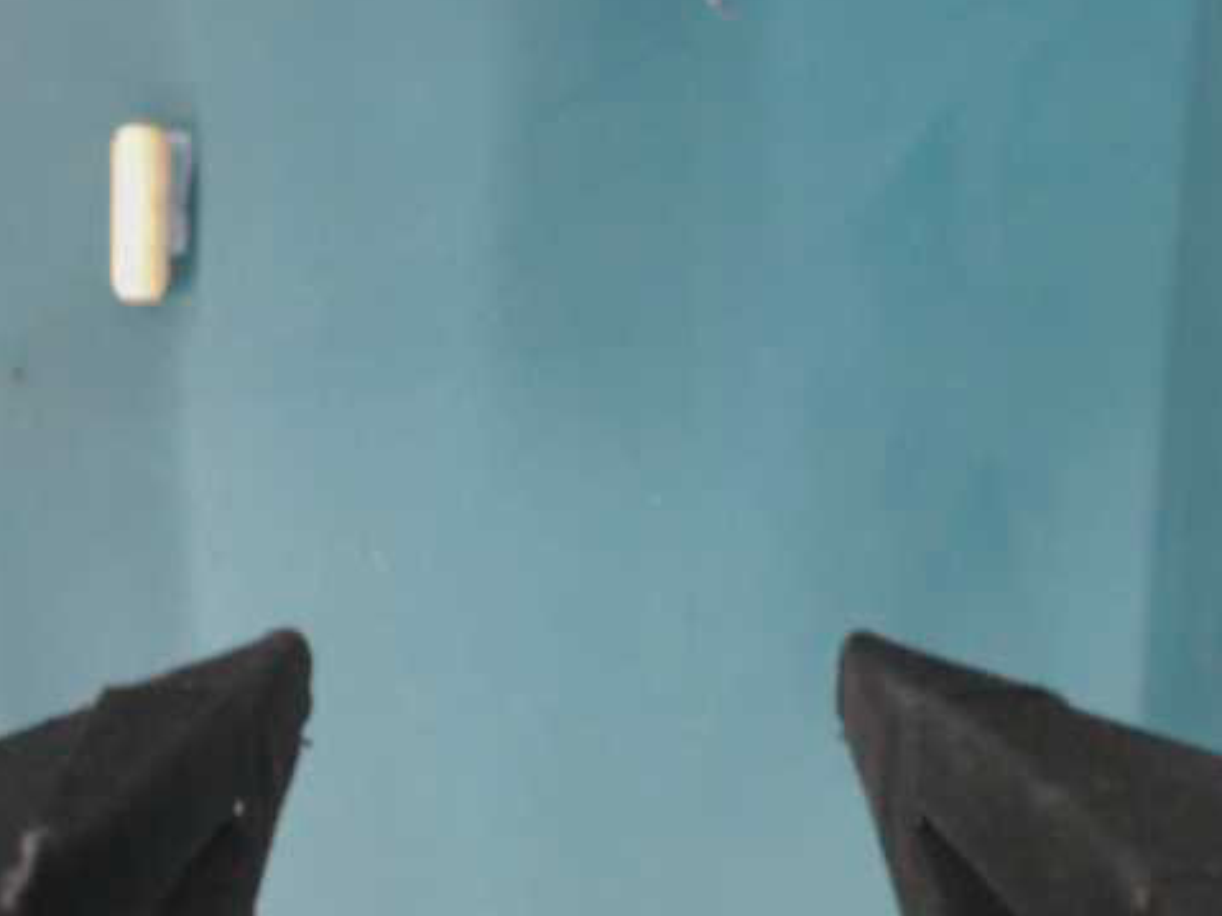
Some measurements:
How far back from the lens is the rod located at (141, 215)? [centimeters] The rod located at (141, 215) sits about 23.1cm away.
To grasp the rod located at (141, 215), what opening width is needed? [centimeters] Maybe 1.2cm.
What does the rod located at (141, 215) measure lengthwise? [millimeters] 25mm or so.
